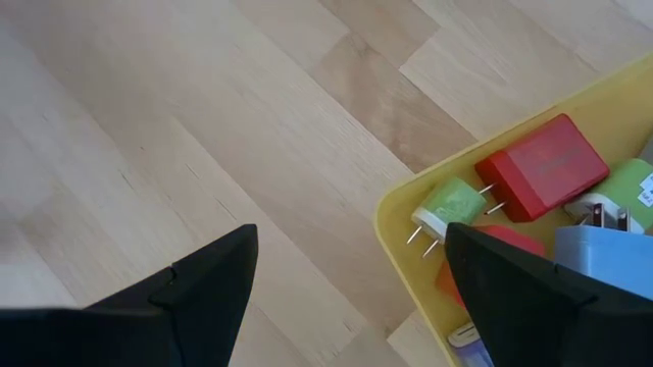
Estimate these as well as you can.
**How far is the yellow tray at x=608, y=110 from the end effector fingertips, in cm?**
22.5cm

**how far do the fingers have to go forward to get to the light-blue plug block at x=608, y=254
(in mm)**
45mm

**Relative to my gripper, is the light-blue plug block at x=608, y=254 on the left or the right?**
right

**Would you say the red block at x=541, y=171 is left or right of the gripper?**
right

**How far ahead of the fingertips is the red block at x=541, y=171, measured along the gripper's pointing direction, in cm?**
8.8cm

